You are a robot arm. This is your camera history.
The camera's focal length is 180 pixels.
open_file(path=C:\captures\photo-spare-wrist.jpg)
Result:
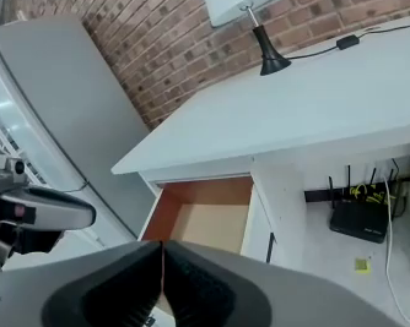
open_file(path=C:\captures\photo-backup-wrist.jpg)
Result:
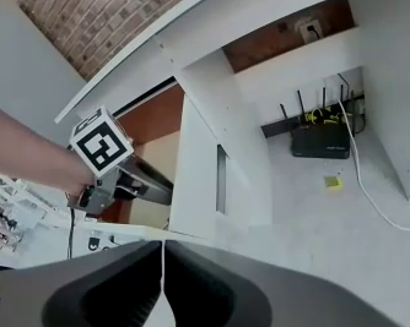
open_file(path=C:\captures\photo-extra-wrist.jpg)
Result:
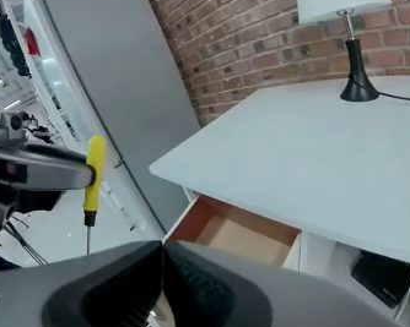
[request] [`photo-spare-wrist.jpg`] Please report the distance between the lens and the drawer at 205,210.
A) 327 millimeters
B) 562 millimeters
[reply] B)
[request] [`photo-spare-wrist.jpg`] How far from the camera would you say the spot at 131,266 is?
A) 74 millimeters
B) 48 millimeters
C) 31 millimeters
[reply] A)
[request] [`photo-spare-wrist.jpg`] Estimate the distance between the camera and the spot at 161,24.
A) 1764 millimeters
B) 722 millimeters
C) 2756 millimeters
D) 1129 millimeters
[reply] B)
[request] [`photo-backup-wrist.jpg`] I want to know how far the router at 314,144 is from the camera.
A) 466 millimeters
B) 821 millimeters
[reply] B)
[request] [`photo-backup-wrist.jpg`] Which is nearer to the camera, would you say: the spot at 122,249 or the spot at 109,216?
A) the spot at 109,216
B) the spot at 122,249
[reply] B)
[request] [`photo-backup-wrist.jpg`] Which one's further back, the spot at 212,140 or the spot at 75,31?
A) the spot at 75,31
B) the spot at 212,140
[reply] A)
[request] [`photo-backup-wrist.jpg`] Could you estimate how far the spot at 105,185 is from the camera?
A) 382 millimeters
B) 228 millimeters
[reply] B)
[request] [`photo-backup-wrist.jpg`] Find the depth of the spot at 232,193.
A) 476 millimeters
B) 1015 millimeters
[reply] A)
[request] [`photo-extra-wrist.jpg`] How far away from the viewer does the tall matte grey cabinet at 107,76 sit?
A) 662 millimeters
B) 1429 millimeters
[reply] A)
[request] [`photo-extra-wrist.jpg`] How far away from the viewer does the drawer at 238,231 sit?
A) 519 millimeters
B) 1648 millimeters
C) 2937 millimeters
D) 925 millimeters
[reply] A)
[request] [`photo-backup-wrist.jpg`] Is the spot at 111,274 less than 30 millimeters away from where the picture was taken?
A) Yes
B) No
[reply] B)
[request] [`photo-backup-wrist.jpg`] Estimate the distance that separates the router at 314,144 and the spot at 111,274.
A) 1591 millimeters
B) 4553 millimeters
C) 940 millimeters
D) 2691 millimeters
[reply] C)
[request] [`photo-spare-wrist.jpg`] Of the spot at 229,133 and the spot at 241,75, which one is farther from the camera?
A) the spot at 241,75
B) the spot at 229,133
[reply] A)
